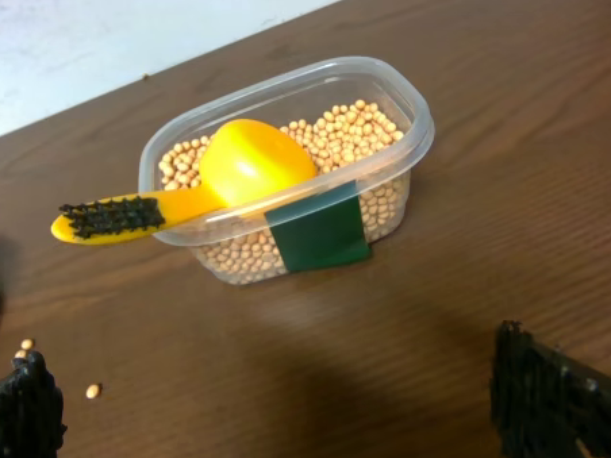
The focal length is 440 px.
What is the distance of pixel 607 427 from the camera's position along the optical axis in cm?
6.7

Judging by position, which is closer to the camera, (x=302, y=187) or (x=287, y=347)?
(x=302, y=187)

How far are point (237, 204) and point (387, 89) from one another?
0.113 meters

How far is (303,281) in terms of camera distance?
26.1cm

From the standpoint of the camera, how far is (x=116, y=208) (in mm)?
158

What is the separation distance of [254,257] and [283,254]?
1.6cm

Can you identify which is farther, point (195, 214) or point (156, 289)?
point (156, 289)

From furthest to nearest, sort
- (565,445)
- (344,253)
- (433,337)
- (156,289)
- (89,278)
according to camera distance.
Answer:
(89,278) > (156,289) > (344,253) > (433,337) > (565,445)

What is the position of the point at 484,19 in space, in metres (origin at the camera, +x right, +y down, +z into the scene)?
(0.165, -0.195, 0.426)

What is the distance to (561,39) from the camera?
1.222 feet

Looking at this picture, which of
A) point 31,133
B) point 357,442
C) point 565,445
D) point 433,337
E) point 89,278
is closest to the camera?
point 565,445

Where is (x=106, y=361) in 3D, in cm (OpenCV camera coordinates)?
(-12.0, 8.0, 25.1)

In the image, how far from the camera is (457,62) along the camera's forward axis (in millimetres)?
385

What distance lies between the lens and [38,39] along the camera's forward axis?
0.471m

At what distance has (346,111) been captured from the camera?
28.5 cm

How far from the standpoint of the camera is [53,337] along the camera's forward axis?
0.272 metres

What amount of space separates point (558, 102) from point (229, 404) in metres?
0.295

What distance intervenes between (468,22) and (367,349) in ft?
1.147

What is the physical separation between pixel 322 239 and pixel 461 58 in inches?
9.80

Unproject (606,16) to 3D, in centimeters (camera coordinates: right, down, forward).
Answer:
(24.1, -17.2, 38.0)

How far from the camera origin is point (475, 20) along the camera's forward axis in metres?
0.429

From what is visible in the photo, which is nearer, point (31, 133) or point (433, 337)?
point (433, 337)

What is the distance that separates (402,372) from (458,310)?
44mm
